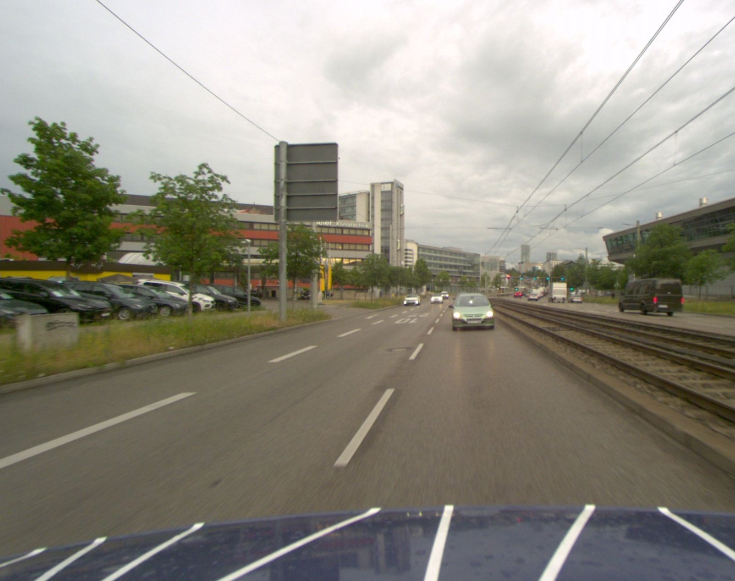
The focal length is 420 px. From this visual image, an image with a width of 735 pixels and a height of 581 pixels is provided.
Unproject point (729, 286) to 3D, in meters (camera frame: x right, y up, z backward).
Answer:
(60.71, 0.70, -59.24)

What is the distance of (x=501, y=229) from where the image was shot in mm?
26457

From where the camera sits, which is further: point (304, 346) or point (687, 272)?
point (687, 272)

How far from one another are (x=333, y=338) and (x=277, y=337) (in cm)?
278

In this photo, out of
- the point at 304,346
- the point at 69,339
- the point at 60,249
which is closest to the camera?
the point at 69,339

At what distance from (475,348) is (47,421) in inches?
357

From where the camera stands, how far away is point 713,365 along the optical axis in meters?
7.27

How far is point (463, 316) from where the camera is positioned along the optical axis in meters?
17.3

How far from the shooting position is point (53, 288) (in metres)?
19.8

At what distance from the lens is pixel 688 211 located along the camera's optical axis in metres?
62.5

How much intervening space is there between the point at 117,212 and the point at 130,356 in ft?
50.5

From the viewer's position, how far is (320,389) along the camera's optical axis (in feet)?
25.6

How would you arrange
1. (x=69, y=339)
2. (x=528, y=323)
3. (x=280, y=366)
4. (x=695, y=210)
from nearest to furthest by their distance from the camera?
(x=280, y=366) < (x=69, y=339) < (x=528, y=323) < (x=695, y=210)

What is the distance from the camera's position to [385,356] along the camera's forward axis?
37.3 ft

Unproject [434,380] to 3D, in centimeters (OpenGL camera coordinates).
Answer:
(136, -174, -791)

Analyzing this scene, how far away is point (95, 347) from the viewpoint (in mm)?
10433

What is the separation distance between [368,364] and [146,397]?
14.4ft

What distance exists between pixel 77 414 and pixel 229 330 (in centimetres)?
1013

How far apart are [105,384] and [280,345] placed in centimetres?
593

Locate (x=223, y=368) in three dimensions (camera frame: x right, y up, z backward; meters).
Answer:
(-3.28, -1.89, -10.97)

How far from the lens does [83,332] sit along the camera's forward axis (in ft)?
44.0

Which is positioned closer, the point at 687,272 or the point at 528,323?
the point at 528,323

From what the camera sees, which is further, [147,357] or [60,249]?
[60,249]
